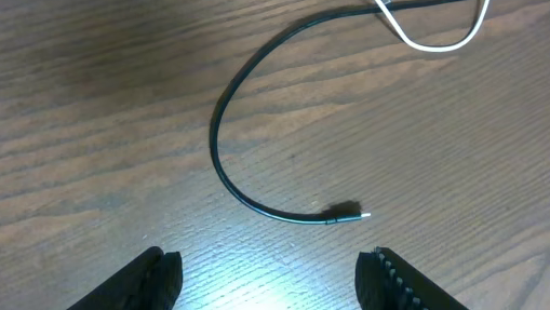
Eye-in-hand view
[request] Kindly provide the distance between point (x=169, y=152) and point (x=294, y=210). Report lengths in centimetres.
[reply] Estimated: 9.3 cm.
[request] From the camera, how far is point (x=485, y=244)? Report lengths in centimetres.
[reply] Somewhere near 28.4 cm.
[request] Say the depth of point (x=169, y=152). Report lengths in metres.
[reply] That's 0.227 m.
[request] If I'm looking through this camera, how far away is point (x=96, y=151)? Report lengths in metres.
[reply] 0.217 m or so.
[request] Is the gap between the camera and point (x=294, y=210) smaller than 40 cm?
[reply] Yes
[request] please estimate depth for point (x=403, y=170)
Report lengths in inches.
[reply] Looks like 10.6 in.
